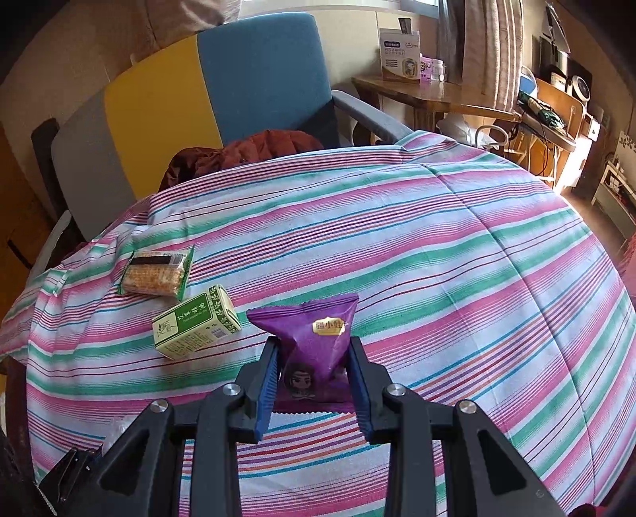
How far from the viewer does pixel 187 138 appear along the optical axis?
23.88 inches

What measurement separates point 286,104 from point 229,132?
0.198 meters

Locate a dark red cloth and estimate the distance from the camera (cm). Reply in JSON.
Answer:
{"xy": [247, 153], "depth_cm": 40.1}

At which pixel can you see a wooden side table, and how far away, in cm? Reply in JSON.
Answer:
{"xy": [429, 96], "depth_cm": 51.3}

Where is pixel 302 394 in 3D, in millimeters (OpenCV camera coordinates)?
(-5, 54, 105)

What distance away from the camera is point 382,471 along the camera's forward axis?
0.115 m

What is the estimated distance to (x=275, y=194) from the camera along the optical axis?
291 millimetres

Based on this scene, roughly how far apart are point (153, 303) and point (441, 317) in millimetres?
276

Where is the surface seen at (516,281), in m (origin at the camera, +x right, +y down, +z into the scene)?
(0.200, 0.003, 0.178)

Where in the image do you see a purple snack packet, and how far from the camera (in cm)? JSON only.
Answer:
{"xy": [318, 342], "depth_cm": 10.4}

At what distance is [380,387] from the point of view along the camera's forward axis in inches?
3.11

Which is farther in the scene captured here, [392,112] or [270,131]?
[392,112]

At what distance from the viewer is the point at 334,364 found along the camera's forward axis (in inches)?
4.02

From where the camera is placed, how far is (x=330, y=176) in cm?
30.4

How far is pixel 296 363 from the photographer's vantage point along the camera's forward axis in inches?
4.03

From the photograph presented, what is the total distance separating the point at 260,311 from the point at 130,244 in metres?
0.251

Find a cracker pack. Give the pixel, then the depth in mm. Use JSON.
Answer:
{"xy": [157, 275], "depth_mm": 214}

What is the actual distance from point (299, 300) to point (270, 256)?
59 millimetres

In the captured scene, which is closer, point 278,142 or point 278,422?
point 278,422

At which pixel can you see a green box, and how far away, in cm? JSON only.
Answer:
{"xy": [197, 322], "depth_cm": 16.7}

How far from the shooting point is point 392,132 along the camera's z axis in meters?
0.405
